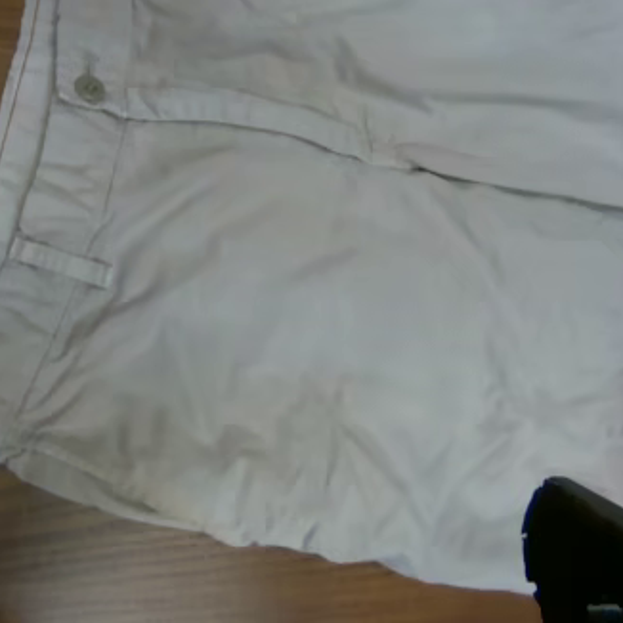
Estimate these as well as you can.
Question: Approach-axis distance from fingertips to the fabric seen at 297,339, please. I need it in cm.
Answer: Close to 24.4 centimetres.

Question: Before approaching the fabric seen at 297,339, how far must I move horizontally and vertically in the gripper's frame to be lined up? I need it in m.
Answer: You'd move 0.035 metres right and 0.120 metres down.

